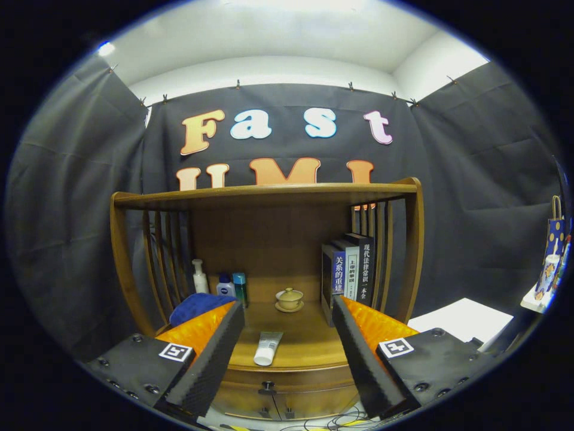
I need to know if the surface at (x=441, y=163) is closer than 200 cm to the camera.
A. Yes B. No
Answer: A
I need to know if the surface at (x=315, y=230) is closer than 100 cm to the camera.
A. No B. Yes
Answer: B
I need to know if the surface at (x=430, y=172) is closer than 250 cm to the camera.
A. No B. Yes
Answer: B
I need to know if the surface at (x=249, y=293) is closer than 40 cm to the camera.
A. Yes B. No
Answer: B
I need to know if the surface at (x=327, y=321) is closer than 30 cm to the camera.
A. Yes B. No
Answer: B
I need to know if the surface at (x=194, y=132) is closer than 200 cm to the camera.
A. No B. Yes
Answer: B
